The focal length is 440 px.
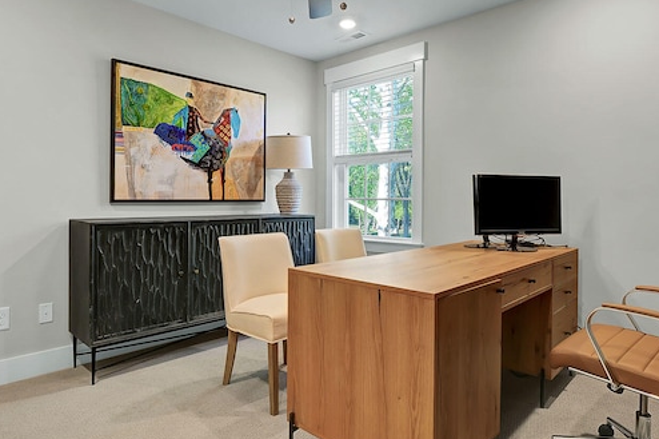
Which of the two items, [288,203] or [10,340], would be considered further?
[288,203]

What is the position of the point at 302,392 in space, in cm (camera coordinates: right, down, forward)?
(-11, 71, 185)

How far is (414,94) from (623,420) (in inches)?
104

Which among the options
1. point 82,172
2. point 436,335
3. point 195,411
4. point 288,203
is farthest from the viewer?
point 288,203

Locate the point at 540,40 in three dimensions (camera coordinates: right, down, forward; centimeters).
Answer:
(146, -123, 296)

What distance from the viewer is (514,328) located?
258 cm

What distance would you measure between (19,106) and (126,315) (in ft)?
4.64

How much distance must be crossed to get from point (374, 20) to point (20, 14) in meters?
2.33

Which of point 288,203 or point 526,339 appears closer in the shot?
point 526,339

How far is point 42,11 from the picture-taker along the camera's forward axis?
9.09ft

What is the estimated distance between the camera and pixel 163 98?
3282 mm

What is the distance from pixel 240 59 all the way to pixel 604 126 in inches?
112

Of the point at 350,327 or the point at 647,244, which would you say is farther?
the point at 647,244

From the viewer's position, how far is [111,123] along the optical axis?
308 centimetres

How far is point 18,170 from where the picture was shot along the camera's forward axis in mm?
2729

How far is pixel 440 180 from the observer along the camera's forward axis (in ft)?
11.6

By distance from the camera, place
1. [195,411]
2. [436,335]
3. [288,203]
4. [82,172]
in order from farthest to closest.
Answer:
[288,203] → [82,172] → [195,411] → [436,335]

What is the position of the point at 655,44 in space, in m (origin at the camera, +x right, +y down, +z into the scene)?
(1.92, -1.03, 2.50)

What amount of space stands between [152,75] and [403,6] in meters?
1.88

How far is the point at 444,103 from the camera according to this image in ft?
11.4

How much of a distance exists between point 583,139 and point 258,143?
2.54m

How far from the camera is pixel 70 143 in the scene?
116 inches

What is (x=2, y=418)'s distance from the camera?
2.30 m
